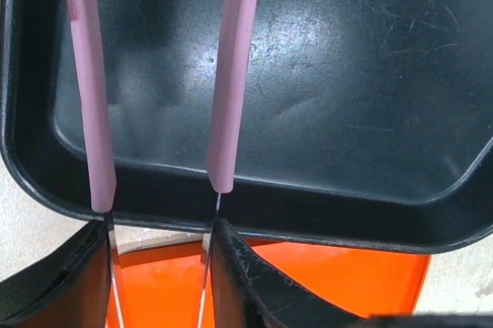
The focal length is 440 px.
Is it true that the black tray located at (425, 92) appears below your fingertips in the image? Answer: No.
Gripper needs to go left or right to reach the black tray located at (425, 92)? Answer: Right.
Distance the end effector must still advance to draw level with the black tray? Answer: 6.9 cm.
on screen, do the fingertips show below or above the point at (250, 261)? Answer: Above.
